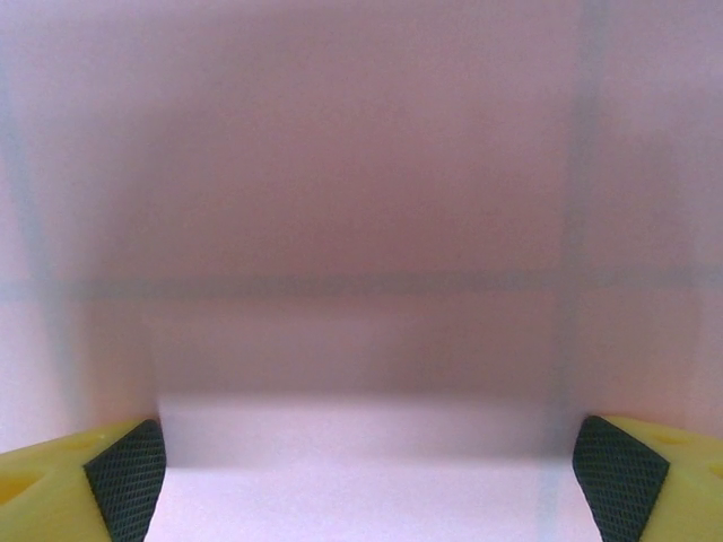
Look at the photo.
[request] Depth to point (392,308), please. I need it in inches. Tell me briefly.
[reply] The estimated depth of point (392,308) from the camera is 3.3 in.
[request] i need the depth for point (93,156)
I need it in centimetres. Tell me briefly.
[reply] Seen from the camera, point (93,156) lies at a depth of 7.9 cm.
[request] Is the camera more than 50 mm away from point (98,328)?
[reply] Yes.
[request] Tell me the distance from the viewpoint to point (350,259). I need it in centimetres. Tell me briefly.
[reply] In camera coordinates, point (350,259) has a depth of 8.3 cm.
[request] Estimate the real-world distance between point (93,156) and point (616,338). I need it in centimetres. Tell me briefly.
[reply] The vector from point (93,156) to point (616,338) has a length of 10.3 cm.
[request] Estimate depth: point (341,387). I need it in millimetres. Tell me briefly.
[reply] Point (341,387) is at a depth of 90 mm.
